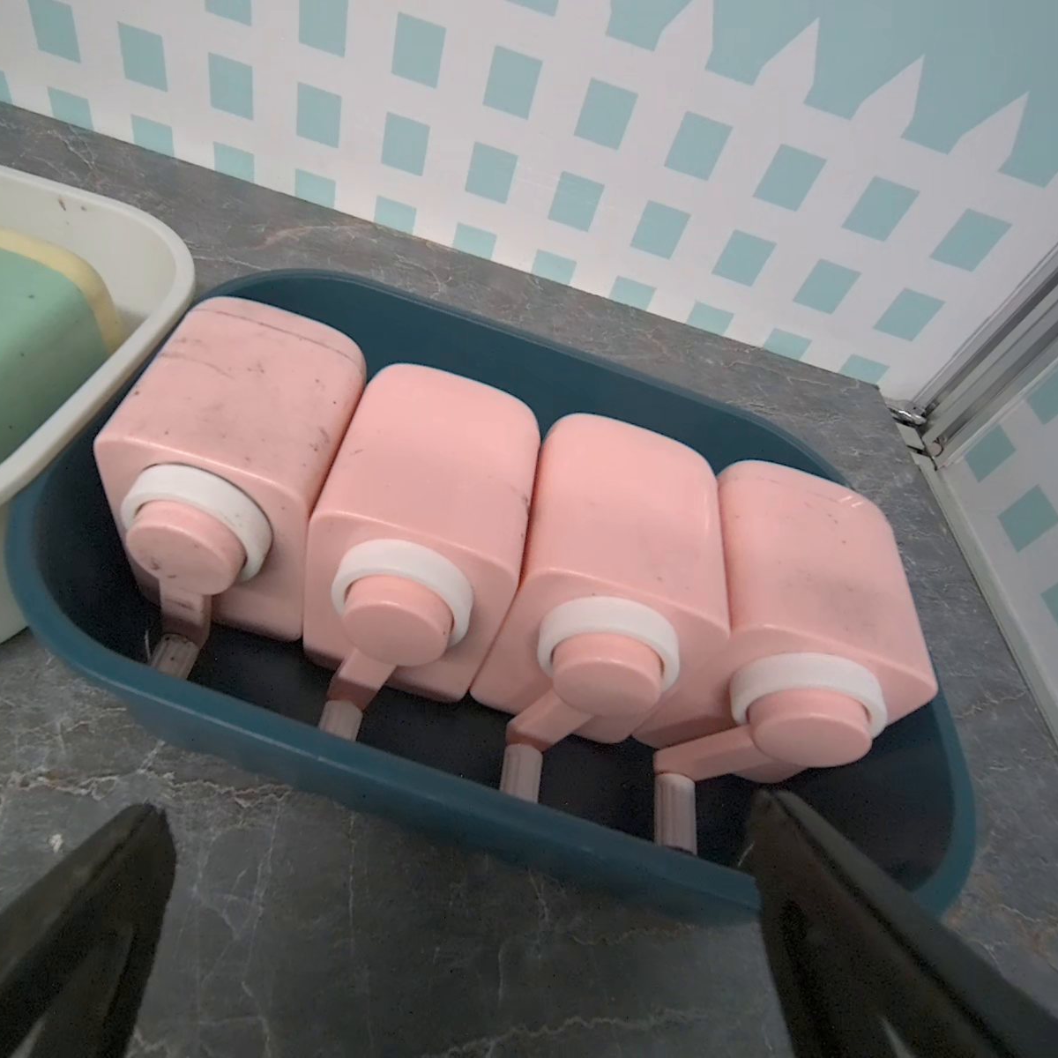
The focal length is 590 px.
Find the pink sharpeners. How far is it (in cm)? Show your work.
Pixel: (428, 495)
Edge pixels: (308, 539), (518, 574)
Size in the image = √((518 − 308)² + (574 − 539)²) = 213 px
True size ≈ 5.4 cm
Depth = focal length × true size ÷ size in the image = 590 × 5.4 ÷ 213 = 15.0 cm
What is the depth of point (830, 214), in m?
0.392
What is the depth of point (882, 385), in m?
0.461
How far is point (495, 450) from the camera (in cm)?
16.9
